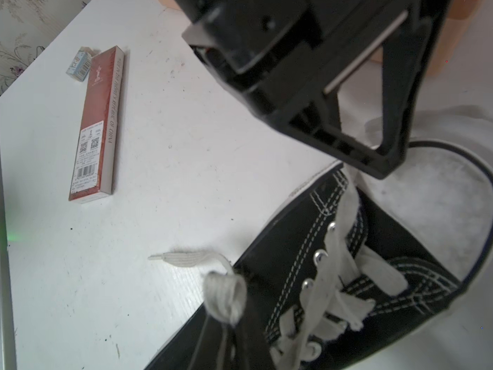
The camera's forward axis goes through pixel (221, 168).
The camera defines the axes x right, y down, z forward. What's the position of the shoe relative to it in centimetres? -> [6.8, 4.2, 11.7]
